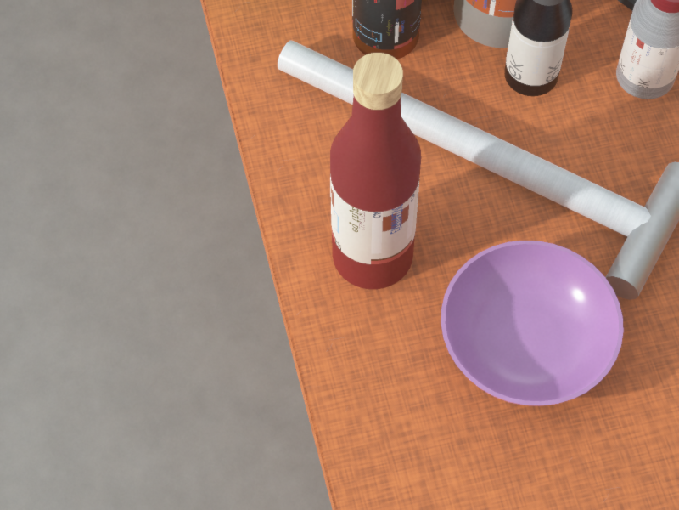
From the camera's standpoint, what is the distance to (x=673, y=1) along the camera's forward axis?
1.035 m

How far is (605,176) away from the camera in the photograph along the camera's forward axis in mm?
1098

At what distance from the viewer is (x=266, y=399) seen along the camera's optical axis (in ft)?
5.910

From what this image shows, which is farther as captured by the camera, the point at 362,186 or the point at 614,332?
the point at 614,332

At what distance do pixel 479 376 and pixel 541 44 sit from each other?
25.5cm

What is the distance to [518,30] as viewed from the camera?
107.3 centimetres

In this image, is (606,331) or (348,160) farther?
(606,331)

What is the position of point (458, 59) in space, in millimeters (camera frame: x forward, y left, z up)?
(1149, -95, 155)

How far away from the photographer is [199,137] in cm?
198.1

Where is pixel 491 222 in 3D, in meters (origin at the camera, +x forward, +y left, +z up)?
(1.080, -0.113, 0.024)

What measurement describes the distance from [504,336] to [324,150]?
20.5cm

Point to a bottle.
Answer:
(374, 179)

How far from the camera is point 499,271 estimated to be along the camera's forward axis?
3.419 ft

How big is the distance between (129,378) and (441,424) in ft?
2.880

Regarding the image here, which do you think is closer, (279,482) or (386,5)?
(386,5)

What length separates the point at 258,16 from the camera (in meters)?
1.170

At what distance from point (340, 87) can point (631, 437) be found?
1.128 ft

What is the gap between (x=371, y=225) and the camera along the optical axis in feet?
3.179
